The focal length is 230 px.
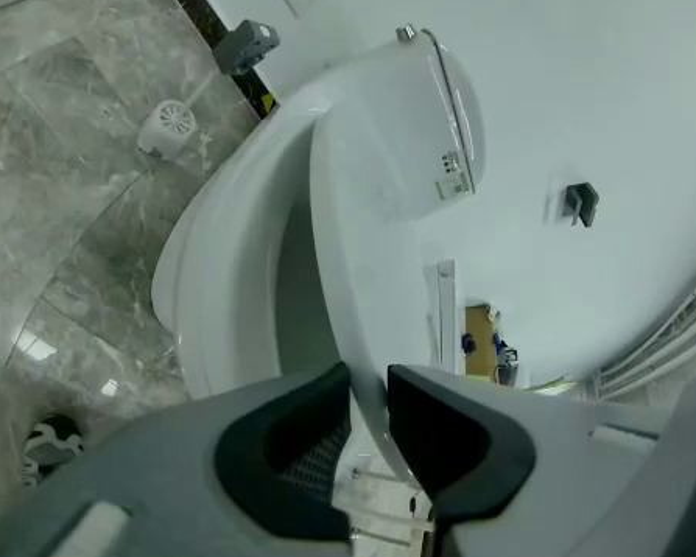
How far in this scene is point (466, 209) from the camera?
898 millimetres

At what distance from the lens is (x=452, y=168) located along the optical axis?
46.7cm

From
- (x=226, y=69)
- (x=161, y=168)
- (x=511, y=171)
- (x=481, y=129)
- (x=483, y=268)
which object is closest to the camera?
(x=226, y=69)

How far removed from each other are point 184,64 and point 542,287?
2018mm

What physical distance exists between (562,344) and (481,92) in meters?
2.662

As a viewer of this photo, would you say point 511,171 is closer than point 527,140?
No

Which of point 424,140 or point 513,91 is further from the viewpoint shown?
point 513,91

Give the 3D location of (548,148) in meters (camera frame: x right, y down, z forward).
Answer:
(0.710, -0.450, 0.584)

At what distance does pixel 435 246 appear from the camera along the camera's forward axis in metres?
1.121

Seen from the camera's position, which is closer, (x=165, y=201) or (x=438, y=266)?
(x=165, y=201)

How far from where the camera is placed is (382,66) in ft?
1.004

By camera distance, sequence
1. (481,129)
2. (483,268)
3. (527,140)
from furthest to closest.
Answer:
(483,268) → (527,140) → (481,129)

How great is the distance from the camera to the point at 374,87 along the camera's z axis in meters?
0.336

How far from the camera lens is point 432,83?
0.325 m

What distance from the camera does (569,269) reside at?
103.8 centimetres

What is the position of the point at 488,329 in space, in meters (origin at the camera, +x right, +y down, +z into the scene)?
(0.911, 0.352, 1.386)

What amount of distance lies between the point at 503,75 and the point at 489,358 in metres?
1.445

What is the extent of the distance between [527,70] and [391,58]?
52.2cm

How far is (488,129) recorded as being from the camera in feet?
1.995

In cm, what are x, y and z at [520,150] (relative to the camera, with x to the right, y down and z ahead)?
(60.7, -44.5, 62.6)

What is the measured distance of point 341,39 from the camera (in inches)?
18.92

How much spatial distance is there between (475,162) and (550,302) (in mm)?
1505

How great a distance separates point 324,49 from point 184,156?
51.0 centimetres
